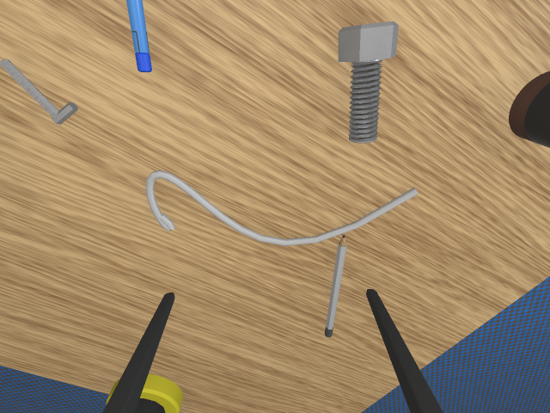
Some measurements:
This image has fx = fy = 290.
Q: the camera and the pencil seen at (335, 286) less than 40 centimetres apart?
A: yes
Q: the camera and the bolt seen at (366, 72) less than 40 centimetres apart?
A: yes
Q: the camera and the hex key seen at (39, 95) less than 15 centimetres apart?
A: no
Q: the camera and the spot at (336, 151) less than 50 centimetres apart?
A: yes
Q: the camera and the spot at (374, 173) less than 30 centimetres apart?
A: yes
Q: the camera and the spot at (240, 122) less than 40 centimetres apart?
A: yes
